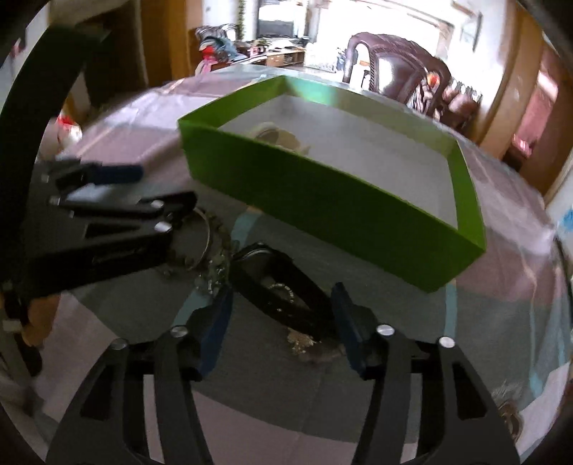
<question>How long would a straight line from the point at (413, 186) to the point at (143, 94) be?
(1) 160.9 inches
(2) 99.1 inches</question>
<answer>1</answer>
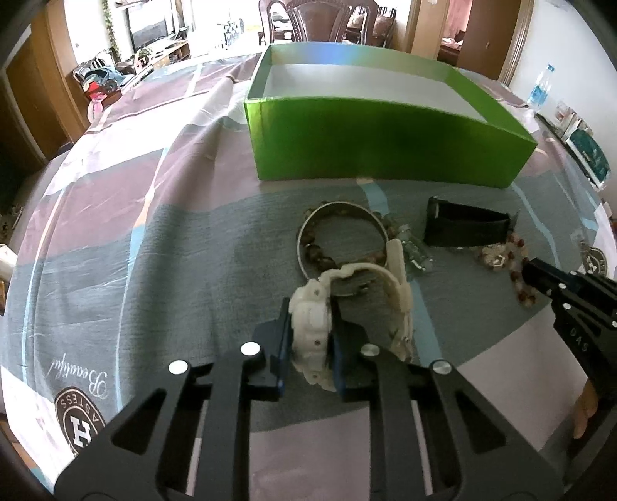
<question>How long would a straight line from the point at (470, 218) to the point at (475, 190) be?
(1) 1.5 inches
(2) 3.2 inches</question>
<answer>2</answer>
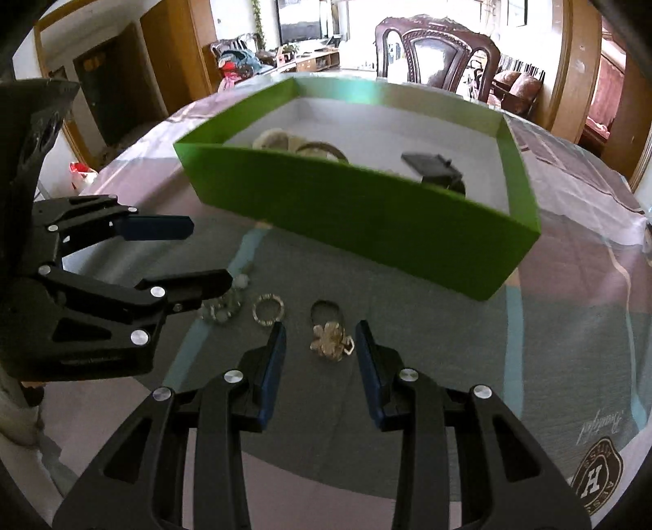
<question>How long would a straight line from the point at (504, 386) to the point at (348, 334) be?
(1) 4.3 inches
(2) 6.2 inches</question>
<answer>1</answer>
